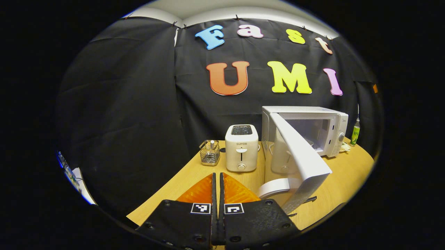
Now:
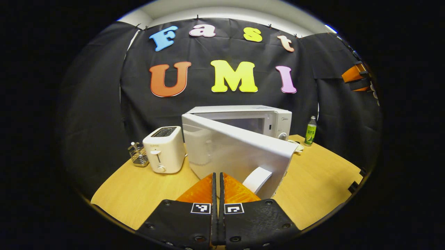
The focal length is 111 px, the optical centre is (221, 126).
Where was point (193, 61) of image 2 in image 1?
[250, 61]
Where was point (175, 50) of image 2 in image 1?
[228, 49]
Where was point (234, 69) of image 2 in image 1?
[289, 71]
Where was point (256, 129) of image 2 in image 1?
[319, 130]
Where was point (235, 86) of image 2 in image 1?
[293, 87]
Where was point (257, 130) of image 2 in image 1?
[320, 130]
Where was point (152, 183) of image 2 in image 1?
hidden
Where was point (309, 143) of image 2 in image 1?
[353, 144]
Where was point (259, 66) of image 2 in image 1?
[309, 68]
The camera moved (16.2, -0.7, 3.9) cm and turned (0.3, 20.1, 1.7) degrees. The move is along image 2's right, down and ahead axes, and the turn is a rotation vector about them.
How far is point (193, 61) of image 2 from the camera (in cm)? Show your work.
In image 1: (250, 61)
Lens distortion: too large to triangulate
Estimated depth ≈ 65.2 cm
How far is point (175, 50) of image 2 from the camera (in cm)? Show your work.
In image 1: (228, 49)
Lens distortion: too large to triangulate
Estimated depth ≈ 59.1 cm
